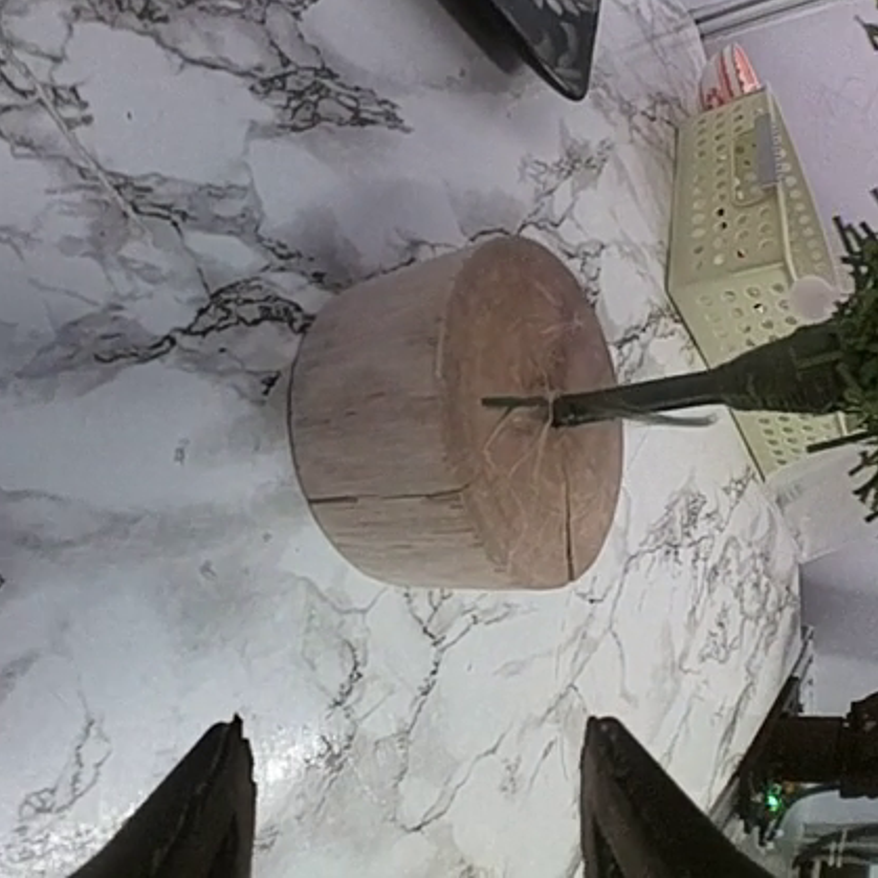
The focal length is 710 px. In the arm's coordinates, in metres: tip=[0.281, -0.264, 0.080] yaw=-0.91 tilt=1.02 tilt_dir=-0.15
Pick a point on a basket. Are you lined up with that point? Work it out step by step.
Basket: pixel (747, 233)
Spot straight below the gripper: (158, 677)
Error right in the picture: about 0.329 m
Error up in the picture: about 0.197 m
Picture right, in the arm's axes = (cos(yaw), sin(yaw)) = (cos(-0.91), sin(-0.91)) = (0.614, -0.790)
Picture up, in the arm's axes = (-sin(yaw), cos(yaw)) = (0.790, 0.614)
Move = error right * picture right + error up * picture up = 0.329 * (0.614, -0.790) + 0.197 * (0.790, 0.614) = (0.358, -0.139) m
Target = tip + move = (0.281, -0.264) + (0.358, -0.139) = (0.639, -0.403) m
Distance to move = sqrt(0.358^2 + (-0.139)^2) = 0.384 m
Lined up (within 0.02 m)? 0.384 >= 0.02, so no
